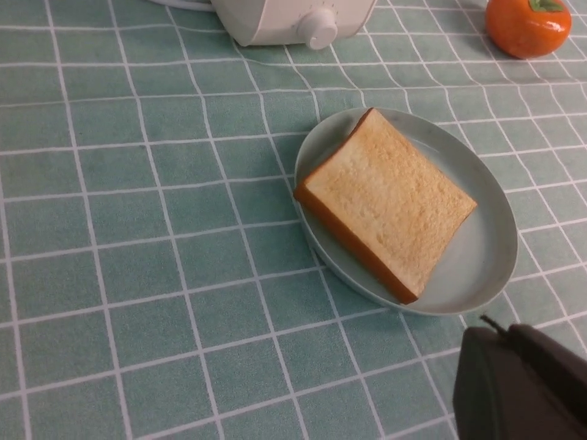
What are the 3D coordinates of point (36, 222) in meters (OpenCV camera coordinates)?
(-0.153, 0.001, 0.328)

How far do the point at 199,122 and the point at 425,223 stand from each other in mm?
180

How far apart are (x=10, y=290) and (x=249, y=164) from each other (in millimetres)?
180

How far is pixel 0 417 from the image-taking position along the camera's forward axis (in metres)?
0.271

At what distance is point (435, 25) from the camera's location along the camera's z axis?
0.570m

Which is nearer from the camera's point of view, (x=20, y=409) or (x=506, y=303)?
(x=20, y=409)

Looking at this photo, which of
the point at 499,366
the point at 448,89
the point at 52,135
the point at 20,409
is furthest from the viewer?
the point at 448,89

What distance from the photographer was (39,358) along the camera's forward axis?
0.957ft

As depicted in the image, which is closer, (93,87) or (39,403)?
(39,403)

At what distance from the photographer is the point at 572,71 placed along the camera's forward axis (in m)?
0.614

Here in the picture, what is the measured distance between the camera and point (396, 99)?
19.16 inches

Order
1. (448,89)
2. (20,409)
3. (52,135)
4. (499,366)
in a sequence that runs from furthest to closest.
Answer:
(448,89), (52,135), (20,409), (499,366)

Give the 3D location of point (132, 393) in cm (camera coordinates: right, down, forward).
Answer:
(-8.8, 9.6, 30.2)

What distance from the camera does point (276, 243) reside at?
381 millimetres

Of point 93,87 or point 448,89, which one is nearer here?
point 93,87

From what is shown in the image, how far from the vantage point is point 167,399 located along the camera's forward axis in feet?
1.010

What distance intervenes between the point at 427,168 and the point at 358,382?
162mm

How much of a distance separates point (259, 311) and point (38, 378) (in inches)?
5.22

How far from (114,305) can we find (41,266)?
4.7 centimetres

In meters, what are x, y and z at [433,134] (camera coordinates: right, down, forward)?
(0.116, -0.071, 0.461)

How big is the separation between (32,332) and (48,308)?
15 millimetres

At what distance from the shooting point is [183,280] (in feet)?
1.136

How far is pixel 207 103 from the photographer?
0.421 metres
